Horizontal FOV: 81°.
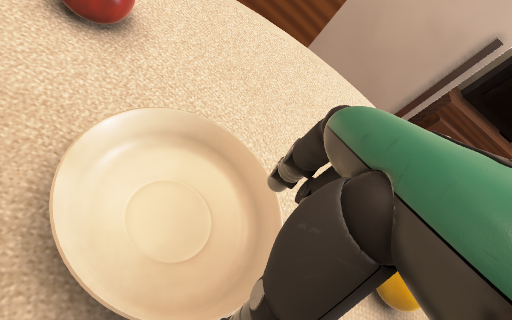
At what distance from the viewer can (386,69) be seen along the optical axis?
59.64 inches

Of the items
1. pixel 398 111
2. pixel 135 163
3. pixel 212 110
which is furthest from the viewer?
pixel 398 111

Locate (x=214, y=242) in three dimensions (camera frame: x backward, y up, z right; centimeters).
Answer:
(-30.2, -8.3, -4.2)

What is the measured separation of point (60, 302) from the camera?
22.3 cm

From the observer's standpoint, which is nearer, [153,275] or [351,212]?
[351,212]

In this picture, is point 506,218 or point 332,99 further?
point 332,99

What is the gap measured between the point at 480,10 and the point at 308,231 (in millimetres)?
1599

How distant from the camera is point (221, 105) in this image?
0.43 m

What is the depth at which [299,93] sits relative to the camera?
0.56 metres

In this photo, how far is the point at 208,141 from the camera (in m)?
0.33

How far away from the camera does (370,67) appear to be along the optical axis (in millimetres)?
1535

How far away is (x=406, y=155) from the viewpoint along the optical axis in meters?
0.09

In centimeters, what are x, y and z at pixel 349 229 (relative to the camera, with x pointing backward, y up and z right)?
(-9.3, -2.2, 2.9)

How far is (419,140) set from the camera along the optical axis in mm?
95

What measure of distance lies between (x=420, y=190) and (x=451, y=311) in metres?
0.03

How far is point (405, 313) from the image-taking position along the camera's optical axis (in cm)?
40.5

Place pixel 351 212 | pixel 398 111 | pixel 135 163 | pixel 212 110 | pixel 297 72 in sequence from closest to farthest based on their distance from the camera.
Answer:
pixel 351 212
pixel 135 163
pixel 212 110
pixel 297 72
pixel 398 111

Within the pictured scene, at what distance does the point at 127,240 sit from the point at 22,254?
73mm

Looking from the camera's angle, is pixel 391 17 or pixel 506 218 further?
pixel 391 17

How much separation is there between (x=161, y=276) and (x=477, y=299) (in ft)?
0.80

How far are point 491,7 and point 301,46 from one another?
1084 mm

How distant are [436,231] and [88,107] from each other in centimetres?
33.9

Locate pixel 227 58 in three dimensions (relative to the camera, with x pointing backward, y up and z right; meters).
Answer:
(-0.497, 0.169, -0.047)
